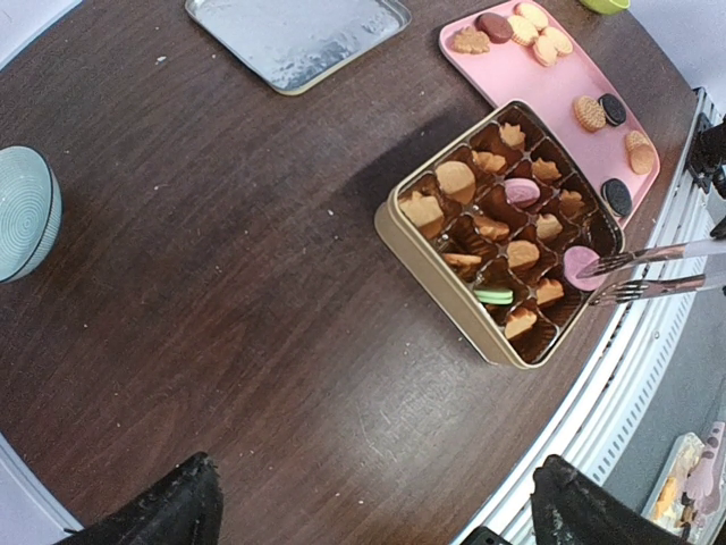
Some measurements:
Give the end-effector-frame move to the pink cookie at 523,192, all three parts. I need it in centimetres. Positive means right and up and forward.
(+12.6, +3.3, +25.0)
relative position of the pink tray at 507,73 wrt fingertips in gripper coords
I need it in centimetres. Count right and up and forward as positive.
(+15.0, +15.3, +38.2)
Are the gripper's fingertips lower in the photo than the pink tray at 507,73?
yes
